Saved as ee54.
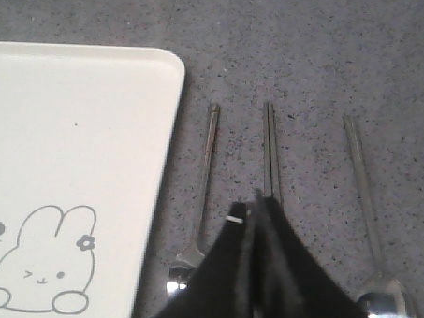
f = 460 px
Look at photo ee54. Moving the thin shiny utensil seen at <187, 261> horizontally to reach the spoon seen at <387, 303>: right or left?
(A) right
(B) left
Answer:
(A)
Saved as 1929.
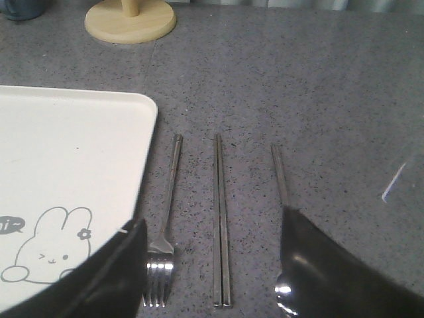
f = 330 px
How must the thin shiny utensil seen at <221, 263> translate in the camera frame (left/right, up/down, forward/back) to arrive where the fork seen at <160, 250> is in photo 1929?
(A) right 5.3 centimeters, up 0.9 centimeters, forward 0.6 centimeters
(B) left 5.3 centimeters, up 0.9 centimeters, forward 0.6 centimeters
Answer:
(B)
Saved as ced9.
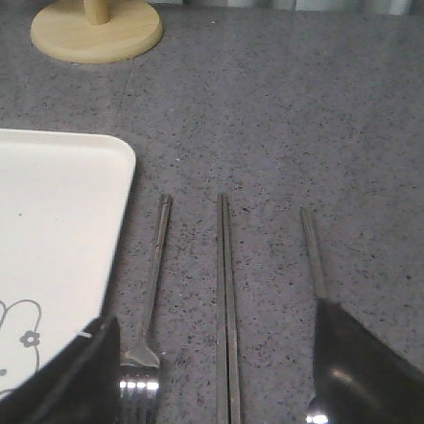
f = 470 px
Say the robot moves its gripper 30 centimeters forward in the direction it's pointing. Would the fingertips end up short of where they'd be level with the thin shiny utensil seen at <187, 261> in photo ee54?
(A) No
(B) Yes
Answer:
(A)
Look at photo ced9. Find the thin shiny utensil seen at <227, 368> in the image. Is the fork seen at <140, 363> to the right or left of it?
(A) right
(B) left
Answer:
(B)
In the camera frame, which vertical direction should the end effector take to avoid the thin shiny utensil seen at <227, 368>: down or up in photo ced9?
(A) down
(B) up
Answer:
(B)
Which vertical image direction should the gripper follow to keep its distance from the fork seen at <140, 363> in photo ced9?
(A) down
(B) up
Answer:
(B)
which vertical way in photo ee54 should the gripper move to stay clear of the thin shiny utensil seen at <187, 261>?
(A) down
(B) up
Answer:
(B)
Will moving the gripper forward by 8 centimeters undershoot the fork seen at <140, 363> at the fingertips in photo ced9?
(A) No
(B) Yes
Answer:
(B)
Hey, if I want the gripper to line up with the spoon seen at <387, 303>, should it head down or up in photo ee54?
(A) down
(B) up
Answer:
(A)
